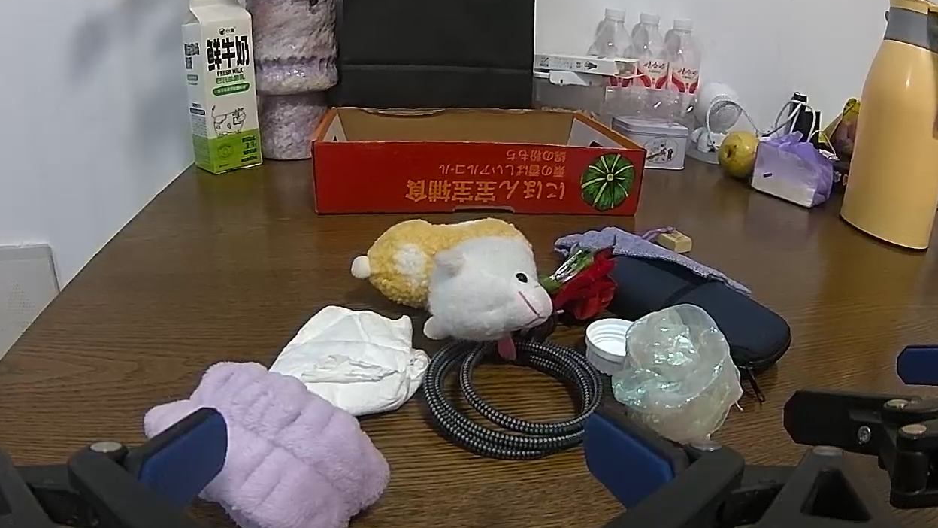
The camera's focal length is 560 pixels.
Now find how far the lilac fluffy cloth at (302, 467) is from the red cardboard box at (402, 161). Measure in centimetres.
37.1 centimetres.
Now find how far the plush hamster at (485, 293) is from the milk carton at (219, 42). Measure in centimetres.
53.0 centimetres.
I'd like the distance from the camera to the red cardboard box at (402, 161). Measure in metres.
0.508 metres.
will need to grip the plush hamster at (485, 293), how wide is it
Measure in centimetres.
5.8 centimetres.
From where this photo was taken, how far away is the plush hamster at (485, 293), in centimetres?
26.8 centimetres.
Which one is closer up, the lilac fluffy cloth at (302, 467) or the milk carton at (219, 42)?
The lilac fluffy cloth.
